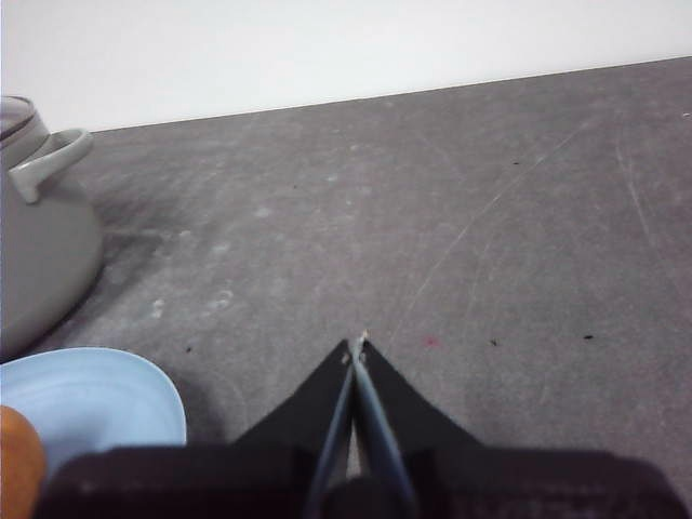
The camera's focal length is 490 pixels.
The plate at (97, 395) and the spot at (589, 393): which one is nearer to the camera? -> I'd say the spot at (589, 393).
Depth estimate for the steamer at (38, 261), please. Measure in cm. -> About 32.4 cm.
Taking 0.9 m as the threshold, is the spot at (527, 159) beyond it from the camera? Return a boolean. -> false
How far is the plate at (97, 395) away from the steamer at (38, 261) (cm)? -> That's roughly 10.3 cm.
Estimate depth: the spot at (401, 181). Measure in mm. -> I'd say 479 mm.
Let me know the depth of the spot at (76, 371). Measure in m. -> I'd say 0.298 m.
